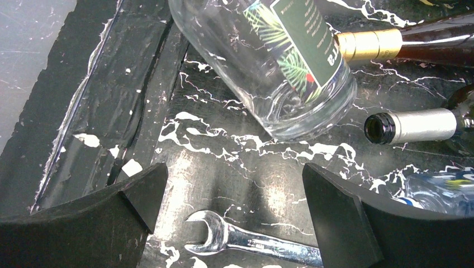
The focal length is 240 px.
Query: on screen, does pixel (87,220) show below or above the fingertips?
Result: below
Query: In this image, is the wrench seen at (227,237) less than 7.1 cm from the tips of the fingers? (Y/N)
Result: N
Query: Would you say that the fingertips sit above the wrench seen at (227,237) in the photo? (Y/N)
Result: Y
